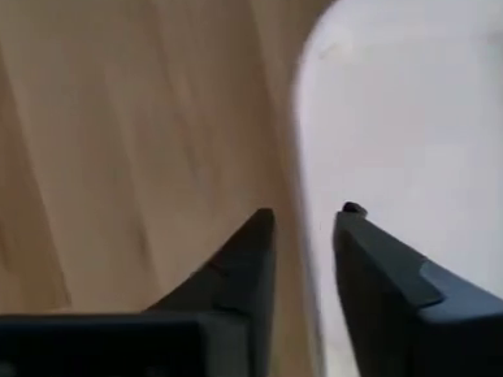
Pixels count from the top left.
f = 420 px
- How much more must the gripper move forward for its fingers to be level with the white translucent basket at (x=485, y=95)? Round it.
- 9 centimetres
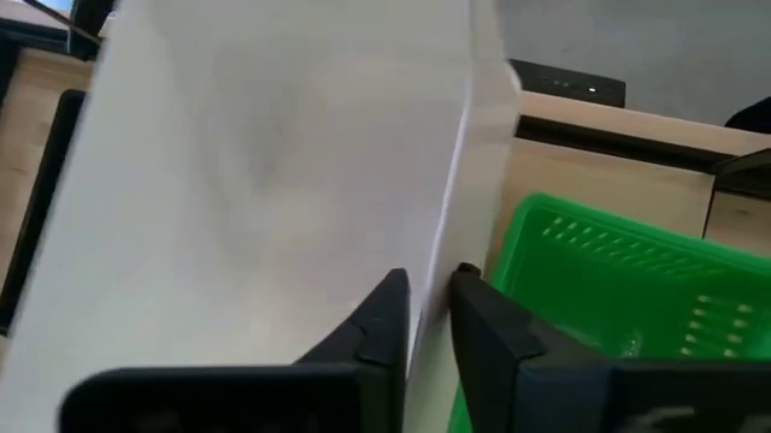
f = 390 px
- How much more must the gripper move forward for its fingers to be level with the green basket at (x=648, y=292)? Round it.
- 9 centimetres
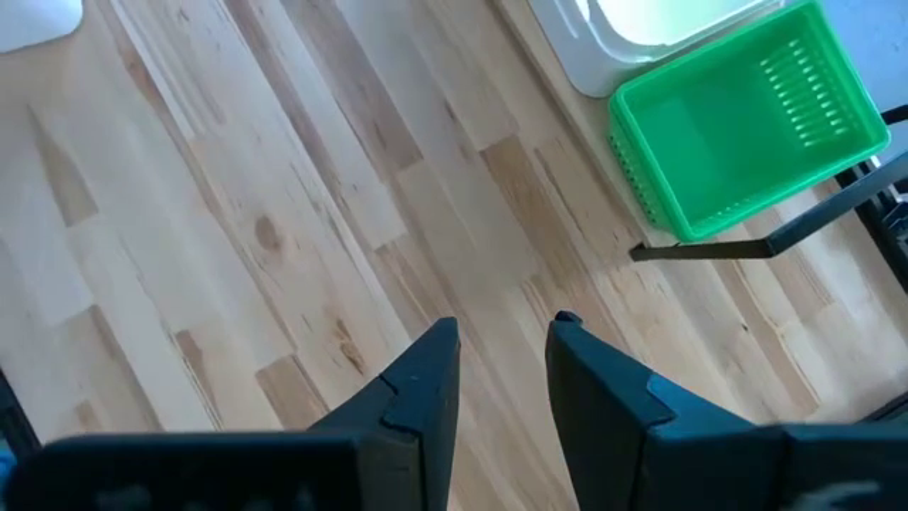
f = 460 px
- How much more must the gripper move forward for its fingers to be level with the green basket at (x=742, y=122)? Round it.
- 28 centimetres
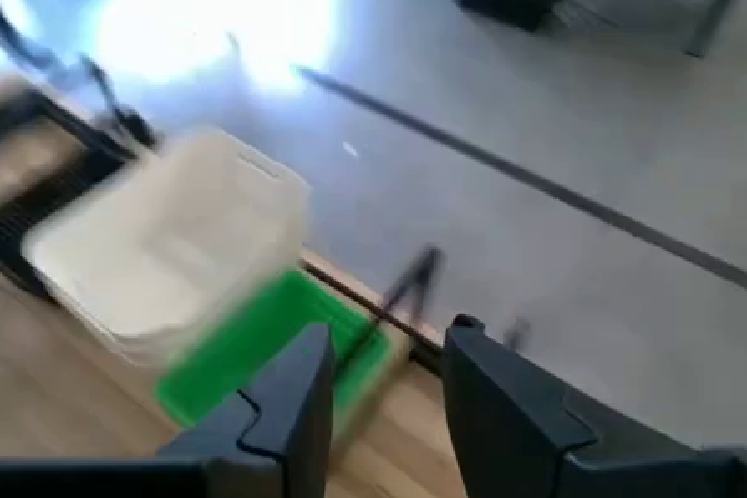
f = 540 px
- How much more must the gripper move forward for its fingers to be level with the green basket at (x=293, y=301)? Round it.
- 34 centimetres
